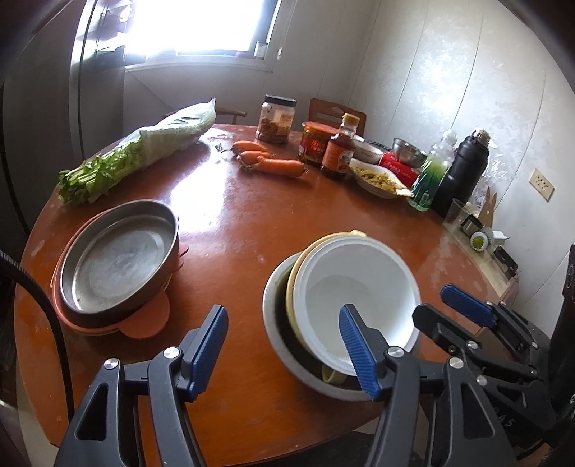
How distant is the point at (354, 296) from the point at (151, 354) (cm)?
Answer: roughly 17.9 cm
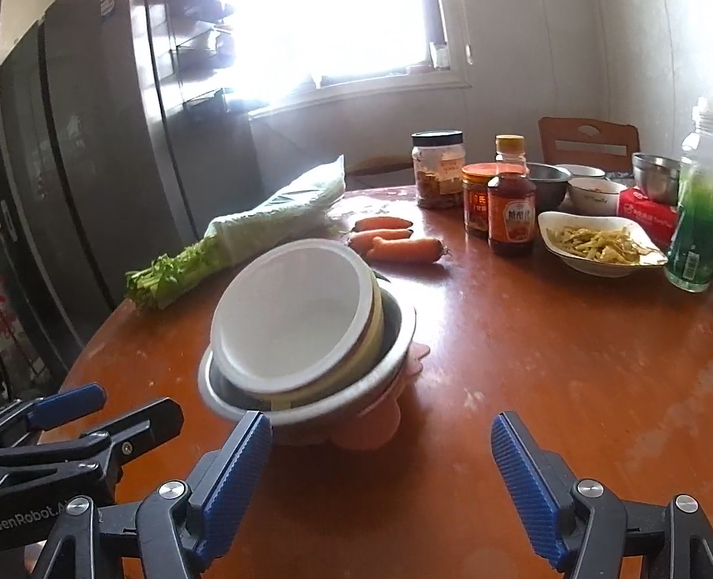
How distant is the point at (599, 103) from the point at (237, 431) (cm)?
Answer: roughly 169.7 cm
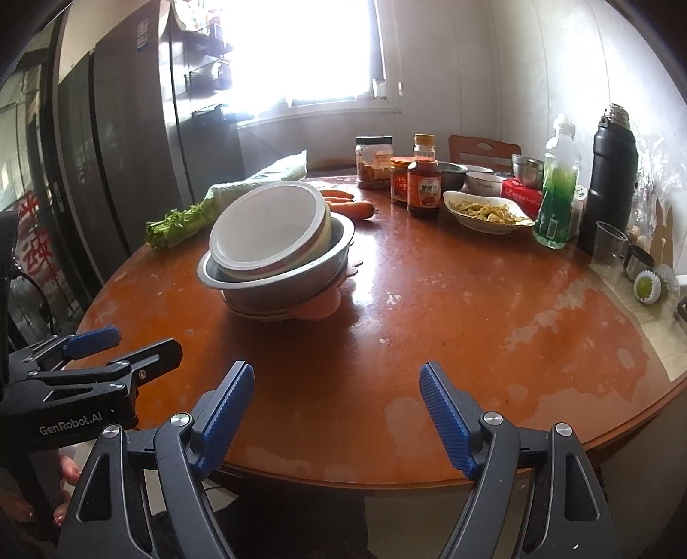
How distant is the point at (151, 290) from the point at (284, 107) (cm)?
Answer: roughly 136.4 cm
